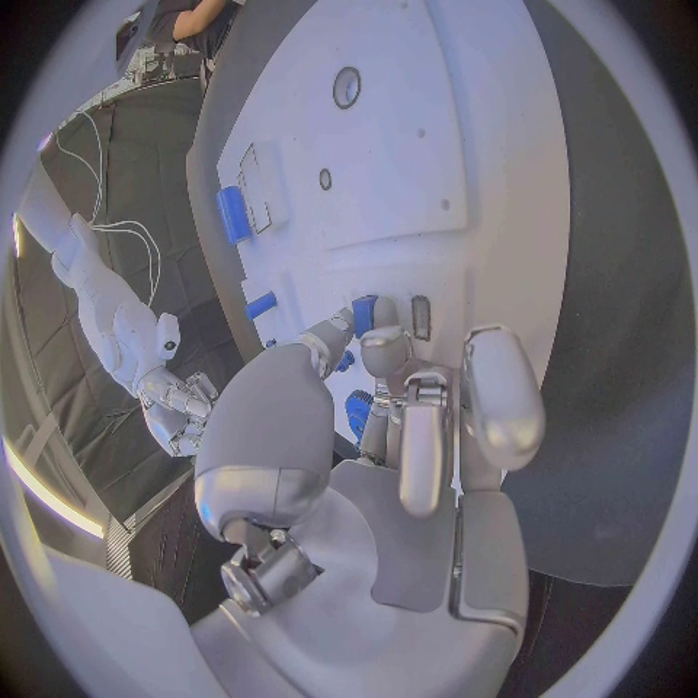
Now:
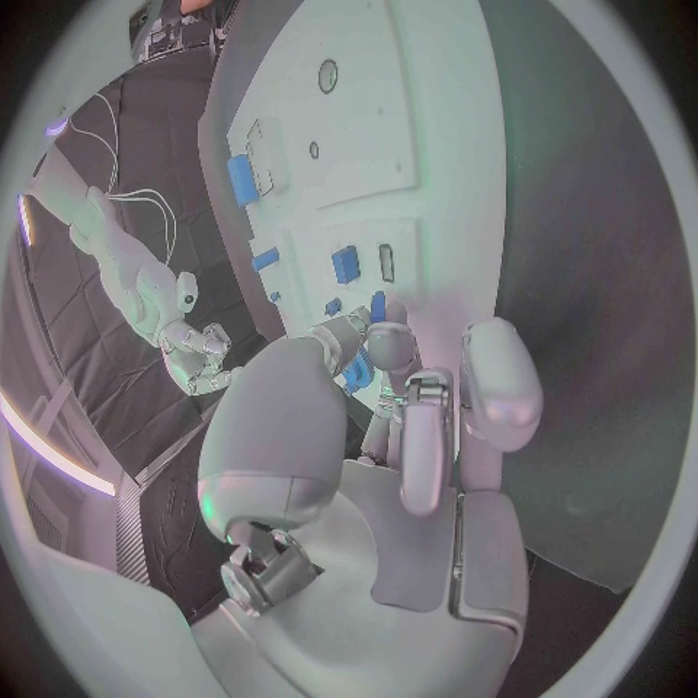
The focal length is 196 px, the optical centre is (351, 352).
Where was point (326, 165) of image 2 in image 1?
[342, 197]
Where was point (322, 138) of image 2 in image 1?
[336, 165]
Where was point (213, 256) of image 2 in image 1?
[201, 295]
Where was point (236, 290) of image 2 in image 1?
[225, 329]
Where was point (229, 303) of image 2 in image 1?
[218, 343]
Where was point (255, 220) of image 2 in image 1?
[247, 260]
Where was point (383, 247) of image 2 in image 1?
[417, 300]
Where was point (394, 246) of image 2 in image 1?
[434, 299]
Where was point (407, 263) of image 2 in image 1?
[450, 321]
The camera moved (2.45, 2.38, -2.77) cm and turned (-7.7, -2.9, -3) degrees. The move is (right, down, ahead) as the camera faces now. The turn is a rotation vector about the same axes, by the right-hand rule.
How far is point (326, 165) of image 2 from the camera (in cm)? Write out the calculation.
Match in image 1: (342, 197)
Lens distortion: too large to triangulate
Depth ~ 13.1 cm
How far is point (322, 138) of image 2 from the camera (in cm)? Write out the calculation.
Match in image 1: (336, 165)
Lens distortion: too large to triangulate
Depth ~ 11.9 cm
